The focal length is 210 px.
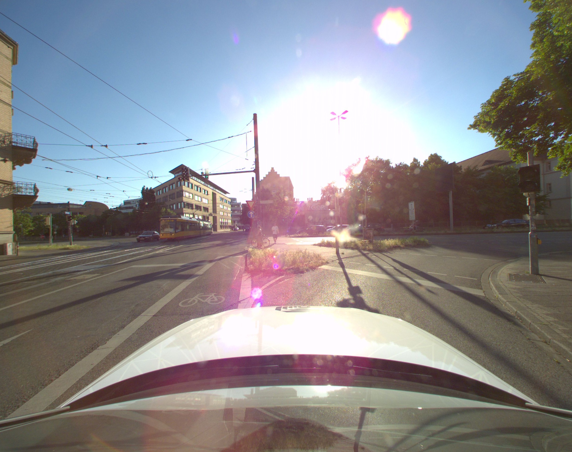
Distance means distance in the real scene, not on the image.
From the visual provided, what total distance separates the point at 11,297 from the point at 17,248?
48.4 ft

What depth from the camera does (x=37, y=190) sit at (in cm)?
1665

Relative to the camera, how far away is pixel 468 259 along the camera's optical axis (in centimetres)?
897

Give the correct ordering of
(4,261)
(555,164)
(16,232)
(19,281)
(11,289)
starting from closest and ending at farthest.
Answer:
(11,289), (19,281), (555,164), (4,261), (16,232)

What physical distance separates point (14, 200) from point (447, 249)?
29327mm

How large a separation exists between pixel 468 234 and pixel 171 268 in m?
25.9

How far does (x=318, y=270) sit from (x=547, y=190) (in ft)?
194

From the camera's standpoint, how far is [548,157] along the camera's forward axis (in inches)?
438

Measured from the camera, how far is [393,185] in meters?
49.4

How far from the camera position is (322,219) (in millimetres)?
52513

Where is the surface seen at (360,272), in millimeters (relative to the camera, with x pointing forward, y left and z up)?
(6986, -2291, -1528)

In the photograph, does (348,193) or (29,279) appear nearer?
(29,279)

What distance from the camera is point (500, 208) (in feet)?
112

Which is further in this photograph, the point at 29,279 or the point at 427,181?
the point at 427,181

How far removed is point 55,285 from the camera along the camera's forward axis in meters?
6.08

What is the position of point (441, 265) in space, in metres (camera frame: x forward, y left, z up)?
(7.85, -5.55, -1.47)

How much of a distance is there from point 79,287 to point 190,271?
9.11 ft

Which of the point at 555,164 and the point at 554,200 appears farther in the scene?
the point at 554,200

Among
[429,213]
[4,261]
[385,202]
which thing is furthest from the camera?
[385,202]

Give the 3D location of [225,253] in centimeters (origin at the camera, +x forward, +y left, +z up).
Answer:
(1287, 386, -173)

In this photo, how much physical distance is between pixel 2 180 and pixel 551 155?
33.7m

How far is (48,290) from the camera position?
550 centimetres

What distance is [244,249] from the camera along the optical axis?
1486cm
